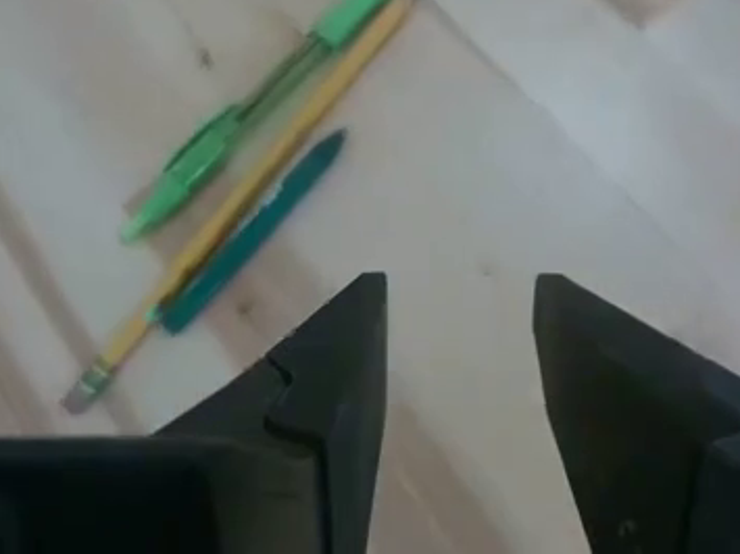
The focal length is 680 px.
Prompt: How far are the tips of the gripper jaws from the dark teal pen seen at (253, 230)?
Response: 5.4 inches

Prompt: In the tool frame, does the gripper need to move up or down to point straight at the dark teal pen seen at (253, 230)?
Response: down

